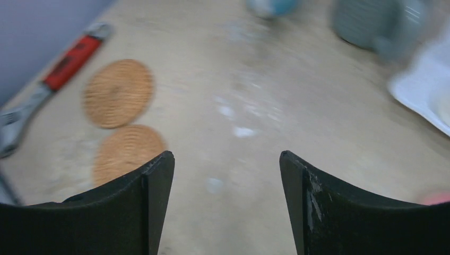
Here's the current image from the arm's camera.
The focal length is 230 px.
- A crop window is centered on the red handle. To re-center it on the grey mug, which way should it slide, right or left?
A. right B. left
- A. right
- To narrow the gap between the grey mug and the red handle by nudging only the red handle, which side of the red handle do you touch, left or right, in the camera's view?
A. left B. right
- A. left
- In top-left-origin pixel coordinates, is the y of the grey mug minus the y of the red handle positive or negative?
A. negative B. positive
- A. negative
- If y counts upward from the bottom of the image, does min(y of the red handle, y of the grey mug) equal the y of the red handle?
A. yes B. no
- A. yes
